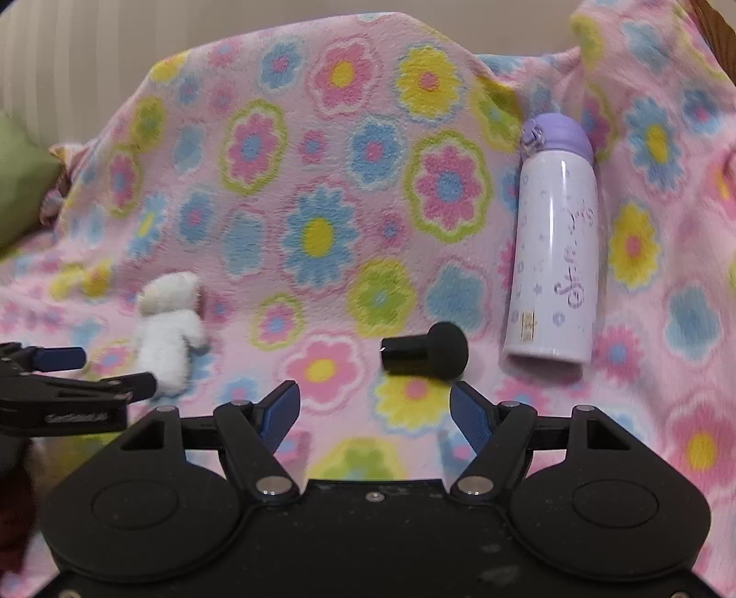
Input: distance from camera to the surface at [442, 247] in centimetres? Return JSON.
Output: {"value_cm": 24.7}
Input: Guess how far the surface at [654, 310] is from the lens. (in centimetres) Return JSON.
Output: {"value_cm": 17.9}
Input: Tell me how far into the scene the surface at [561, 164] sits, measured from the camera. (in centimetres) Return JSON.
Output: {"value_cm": 20.5}
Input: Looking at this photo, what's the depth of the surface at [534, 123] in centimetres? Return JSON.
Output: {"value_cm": 21.7}
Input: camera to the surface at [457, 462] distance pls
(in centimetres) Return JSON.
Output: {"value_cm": 16.7}
